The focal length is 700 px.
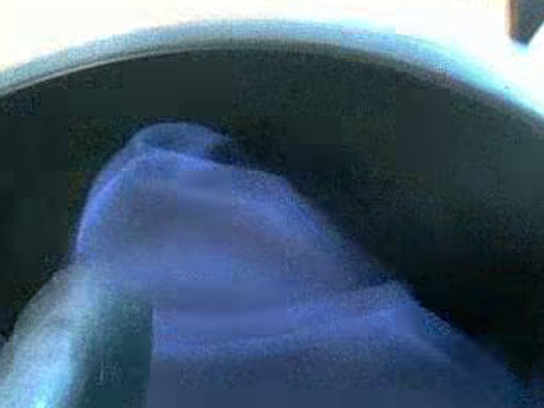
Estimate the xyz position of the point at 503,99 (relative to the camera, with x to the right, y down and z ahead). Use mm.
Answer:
(40, -18, 121)

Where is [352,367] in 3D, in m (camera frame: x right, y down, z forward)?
(0.016, 0.032, 0.134)

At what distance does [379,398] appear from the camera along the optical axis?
0.428 ft

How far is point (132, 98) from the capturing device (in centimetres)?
17.4

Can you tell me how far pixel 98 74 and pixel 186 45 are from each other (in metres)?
0.03

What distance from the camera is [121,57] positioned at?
168mm

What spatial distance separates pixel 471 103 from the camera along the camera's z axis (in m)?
0.13

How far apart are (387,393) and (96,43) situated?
4.32 inches

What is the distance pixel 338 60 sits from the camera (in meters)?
0.14

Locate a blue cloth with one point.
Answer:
(306, 355)

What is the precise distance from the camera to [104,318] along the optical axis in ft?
0.25

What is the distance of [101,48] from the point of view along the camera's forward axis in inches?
6.77

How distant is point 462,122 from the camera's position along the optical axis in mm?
133
